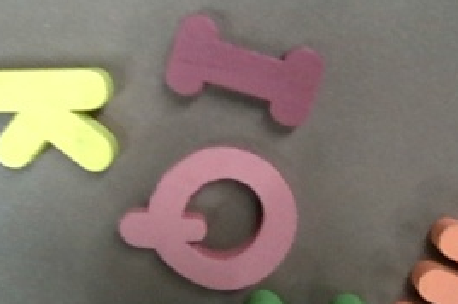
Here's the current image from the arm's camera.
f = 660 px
the pink letter seen at (163, 226) width: 1.3in
